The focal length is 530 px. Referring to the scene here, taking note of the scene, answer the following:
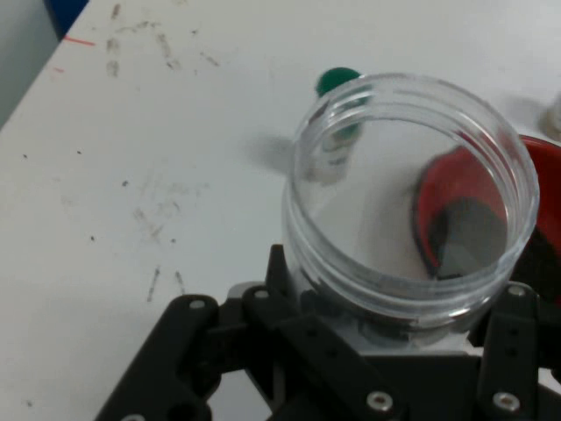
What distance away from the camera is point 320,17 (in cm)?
55.0

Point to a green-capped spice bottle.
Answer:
(337,82)

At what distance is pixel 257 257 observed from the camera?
1.341 feet

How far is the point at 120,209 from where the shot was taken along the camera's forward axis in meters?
0.427

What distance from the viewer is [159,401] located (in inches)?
4.09

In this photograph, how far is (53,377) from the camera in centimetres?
35.9

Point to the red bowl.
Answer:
[465, 219]

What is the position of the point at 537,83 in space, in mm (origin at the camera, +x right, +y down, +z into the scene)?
(247, -122, 516)

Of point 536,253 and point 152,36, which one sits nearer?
point 536,253

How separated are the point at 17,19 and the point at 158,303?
47.4cm

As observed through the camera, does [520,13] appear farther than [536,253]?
Yes

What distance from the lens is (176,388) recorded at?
0.108m

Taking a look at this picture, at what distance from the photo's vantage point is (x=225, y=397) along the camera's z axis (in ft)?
1.164

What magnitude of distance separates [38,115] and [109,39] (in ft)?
0.354

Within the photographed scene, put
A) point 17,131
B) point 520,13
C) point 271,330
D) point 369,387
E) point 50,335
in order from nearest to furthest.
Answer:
1. point 369,387
2. point 271,330
3. point 50,335
4. point 17,131
5. point 520,13

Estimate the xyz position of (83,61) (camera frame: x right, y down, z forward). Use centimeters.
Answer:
(-18.7, -14.1, 50.7)

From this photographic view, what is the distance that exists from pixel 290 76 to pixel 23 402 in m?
0.347

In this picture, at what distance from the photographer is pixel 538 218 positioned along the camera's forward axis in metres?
0.421

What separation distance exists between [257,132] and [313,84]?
0.077 meters
